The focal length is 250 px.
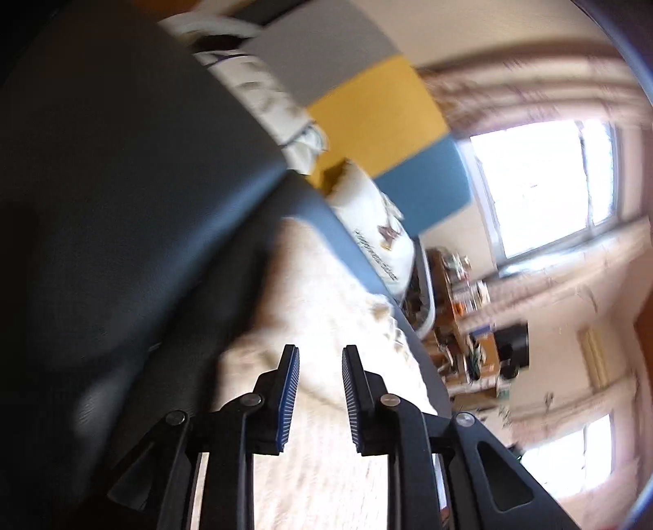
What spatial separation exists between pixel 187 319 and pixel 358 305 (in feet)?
0.665

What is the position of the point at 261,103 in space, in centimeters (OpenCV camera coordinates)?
(-16.9, -48.2, 53.2)

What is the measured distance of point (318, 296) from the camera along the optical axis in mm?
234

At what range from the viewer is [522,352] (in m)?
2.088

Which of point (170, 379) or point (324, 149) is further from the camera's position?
point (324, 149)

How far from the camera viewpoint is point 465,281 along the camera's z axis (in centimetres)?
146.6

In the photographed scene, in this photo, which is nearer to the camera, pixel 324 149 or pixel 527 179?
pixel 324 149

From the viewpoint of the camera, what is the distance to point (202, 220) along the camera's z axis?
0.181 m

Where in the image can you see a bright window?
[543,184]

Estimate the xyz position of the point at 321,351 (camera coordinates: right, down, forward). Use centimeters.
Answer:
(-0.2, 5.8, 20.8)

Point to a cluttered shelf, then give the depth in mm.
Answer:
(461, 302), 1462 mm

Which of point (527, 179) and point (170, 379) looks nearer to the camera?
point (170, 379)

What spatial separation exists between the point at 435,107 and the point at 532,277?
146.0 cm

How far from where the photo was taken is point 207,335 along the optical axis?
154 millimetres

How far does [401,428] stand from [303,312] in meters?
0.152

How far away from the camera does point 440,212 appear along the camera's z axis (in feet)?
3.576

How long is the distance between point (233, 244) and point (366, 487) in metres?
0.287

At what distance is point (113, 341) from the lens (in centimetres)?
9.9

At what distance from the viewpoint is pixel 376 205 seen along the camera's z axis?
862mm
